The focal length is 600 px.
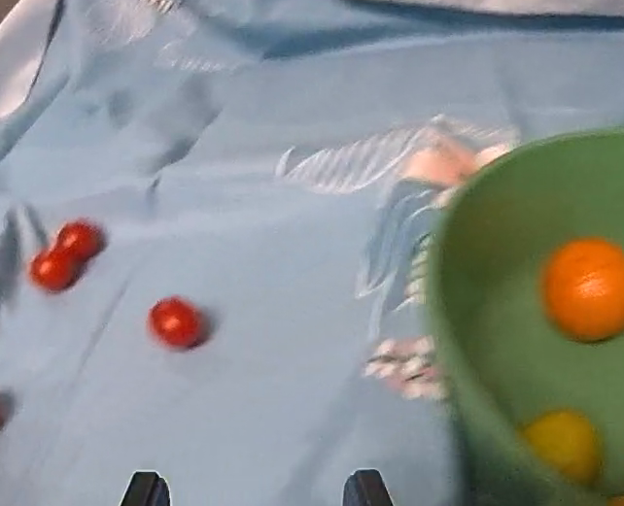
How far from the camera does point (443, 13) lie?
0.558 meters

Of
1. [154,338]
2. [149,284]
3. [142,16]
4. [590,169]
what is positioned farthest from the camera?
[142,16]

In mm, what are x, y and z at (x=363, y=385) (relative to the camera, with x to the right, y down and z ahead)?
(20, 52, 232)

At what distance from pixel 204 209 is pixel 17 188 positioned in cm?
21.0

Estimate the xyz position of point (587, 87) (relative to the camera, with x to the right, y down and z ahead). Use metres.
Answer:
(0.220, -0.137, 0.432)

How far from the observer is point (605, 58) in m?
0.470

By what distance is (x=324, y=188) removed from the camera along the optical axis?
14.16 inches

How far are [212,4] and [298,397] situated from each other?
44.4cm

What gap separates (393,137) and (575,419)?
213mm

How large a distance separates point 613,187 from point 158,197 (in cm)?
27.1

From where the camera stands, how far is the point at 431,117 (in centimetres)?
43.1

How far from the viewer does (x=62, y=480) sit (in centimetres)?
24.2

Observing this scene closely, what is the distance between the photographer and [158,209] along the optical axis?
1.254 ft

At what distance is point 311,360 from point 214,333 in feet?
0.186

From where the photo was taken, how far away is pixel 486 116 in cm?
40.9

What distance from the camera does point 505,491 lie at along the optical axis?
0.156 m

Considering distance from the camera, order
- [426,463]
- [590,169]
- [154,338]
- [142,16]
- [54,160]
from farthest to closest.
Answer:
[142,16] → [54,160] → [154,338] → [590,169] → [426,463]

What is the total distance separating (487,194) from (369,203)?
4.67 inches

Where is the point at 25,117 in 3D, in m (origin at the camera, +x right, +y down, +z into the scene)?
(-0.296, -0.152, 0.570)

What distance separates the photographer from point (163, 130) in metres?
0.444

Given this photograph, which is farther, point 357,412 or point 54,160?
point 54,160

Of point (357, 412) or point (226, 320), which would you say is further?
point (226, 320)
